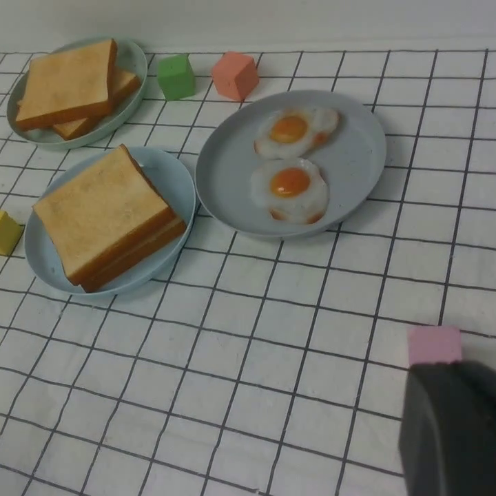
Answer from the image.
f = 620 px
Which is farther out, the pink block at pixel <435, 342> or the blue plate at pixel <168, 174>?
The blue plate

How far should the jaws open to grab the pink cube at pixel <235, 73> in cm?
4.8 centimeters

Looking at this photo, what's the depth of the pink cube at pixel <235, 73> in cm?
67.7 centimeters

